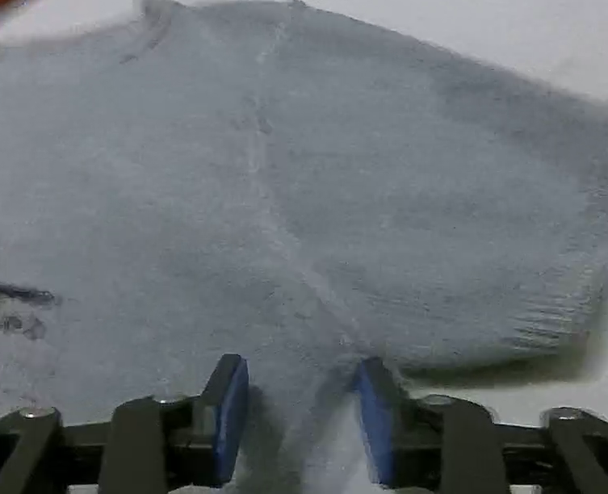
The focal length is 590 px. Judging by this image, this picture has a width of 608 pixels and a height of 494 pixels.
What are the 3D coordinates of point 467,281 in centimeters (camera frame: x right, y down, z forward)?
(4.8, 1.0, 17.2)

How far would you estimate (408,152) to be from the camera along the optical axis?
0.213 m

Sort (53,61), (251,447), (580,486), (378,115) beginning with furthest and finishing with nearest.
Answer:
(53,61) > (378,115) > (251,447) > (580,486)

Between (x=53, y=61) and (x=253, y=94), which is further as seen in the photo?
(x=53, y=61)

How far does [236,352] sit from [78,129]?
0.544 ft

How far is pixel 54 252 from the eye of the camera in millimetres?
223

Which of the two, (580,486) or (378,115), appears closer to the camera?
(580,486)

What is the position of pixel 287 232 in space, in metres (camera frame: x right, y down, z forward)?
(-0.006, -0.005, 0.200)

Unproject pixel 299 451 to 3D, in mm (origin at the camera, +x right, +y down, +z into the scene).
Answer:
(-1, 54, 154)

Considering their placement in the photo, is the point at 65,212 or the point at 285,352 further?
the point at 65,212

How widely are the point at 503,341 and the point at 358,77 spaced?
0.445ft

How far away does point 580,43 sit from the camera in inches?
9.78

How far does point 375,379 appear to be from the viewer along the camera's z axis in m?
0.118

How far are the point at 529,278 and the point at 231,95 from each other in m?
0.157

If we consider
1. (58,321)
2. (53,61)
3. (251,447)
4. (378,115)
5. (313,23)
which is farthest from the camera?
(53,61)

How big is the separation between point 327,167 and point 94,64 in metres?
0.186

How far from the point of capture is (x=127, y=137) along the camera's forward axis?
26.4 cm

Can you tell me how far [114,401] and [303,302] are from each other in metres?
0.066

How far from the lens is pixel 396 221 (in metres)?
0.194

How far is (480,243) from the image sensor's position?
180mm

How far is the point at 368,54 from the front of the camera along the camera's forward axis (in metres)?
0.253

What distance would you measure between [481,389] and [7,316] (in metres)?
0.169

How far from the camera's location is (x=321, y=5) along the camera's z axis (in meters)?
0.323
